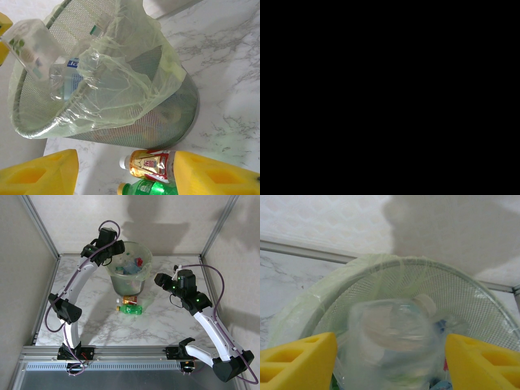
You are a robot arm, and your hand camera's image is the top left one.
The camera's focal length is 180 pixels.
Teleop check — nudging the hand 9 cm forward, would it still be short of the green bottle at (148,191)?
Yes
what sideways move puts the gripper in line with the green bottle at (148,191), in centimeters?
About 4.0 cm right, I think.
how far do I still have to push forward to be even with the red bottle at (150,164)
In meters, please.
0.183 m in the pointing direction.
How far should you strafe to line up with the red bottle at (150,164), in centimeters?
Roughly 4.6 cm right for the red bottle at (150,164).
